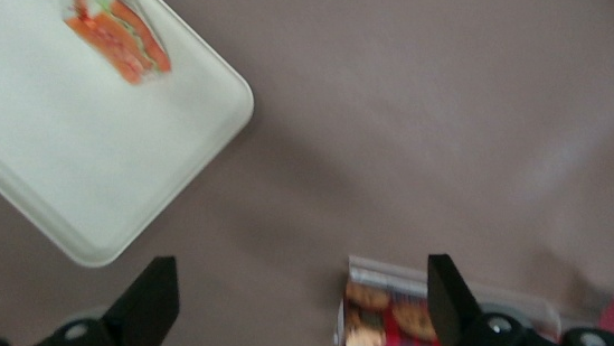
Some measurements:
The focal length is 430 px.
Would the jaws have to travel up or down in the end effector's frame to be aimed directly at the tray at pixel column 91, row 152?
In gripper coordinates, pointing straight at the tray at pixel column 91, row 152 requires the gripper to move down.
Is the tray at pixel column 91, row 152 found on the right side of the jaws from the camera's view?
no
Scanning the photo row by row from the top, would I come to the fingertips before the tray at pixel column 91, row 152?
No.
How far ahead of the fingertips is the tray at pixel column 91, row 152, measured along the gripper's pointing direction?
The fingertips would draw level with the tray at pixel column 91, row 152 after a forward move of 302 millimeters.
